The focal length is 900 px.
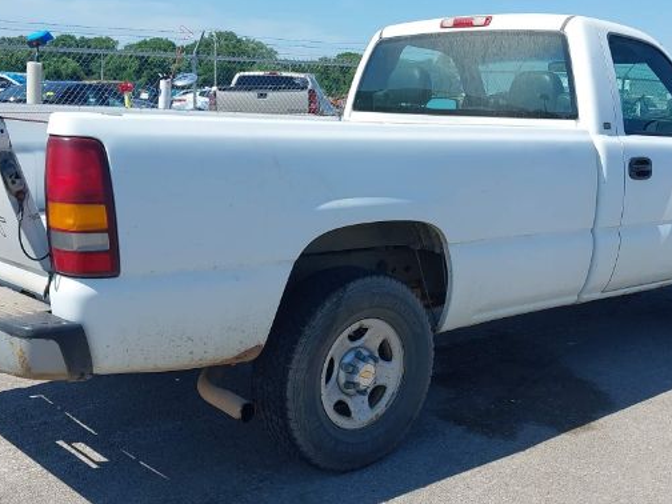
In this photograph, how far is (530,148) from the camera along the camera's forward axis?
4.17 meters

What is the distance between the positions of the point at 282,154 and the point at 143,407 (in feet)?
5.71

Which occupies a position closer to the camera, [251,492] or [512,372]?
[251,492]

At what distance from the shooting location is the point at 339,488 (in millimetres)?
3613

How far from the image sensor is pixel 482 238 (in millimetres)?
4034

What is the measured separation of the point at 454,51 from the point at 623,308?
2673mm

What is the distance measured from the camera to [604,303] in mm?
7107

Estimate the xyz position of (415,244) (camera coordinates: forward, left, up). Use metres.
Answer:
(4.04, -0.36, 0.03)

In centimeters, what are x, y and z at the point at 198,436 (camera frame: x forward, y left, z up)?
(407, 63, -84)

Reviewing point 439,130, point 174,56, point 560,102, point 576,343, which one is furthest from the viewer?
point 174,56

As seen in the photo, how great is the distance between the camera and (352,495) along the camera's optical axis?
356 centimetres

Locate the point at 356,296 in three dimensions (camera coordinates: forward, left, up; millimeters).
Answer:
(3563, -82, -178)

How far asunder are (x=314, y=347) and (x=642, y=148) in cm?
239

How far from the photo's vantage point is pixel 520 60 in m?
5.12

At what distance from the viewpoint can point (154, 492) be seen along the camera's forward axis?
3.54 meters

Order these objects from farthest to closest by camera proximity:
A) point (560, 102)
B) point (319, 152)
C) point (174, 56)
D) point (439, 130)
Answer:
point (174, 56) > point (560, 102) > point (439, 130) > point (319, 152)

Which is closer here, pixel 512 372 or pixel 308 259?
pixel 308 259

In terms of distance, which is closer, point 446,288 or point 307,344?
point 307,344

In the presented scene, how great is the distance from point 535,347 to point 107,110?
2.96m

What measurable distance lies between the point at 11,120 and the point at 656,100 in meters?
3.67

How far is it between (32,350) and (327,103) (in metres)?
15.5

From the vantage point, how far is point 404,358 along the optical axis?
12.7 feet

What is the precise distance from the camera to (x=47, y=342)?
2924 mm
